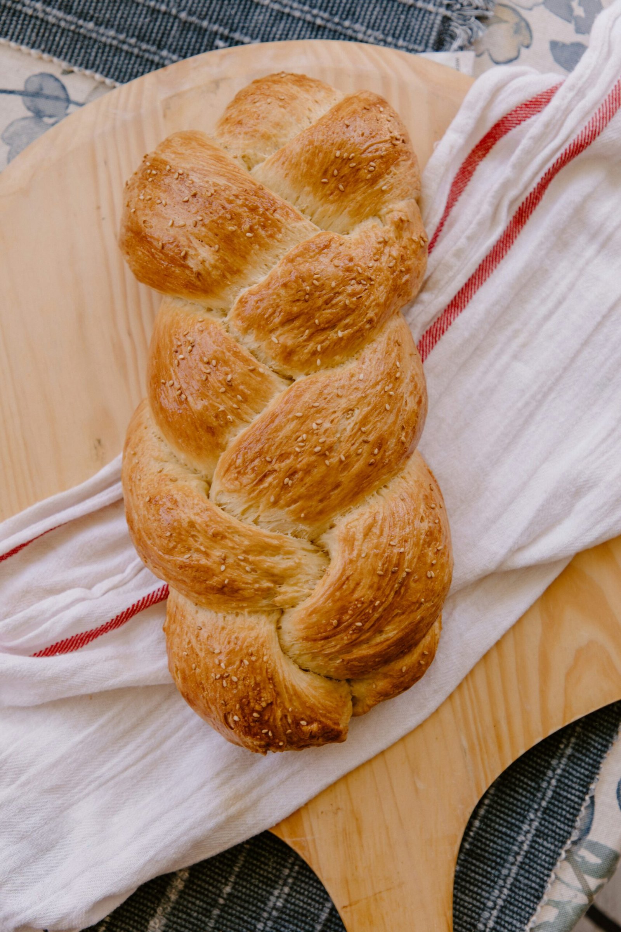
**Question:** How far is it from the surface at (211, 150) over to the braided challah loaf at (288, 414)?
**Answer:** 14.1 centimeters

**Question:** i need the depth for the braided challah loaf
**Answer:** 45.6 centimeters

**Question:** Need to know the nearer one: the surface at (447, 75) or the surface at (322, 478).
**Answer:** the surface at (322, 478)

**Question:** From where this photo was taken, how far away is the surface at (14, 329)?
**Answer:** 55.3 centimeters

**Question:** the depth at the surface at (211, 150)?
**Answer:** 49.0 centimeters

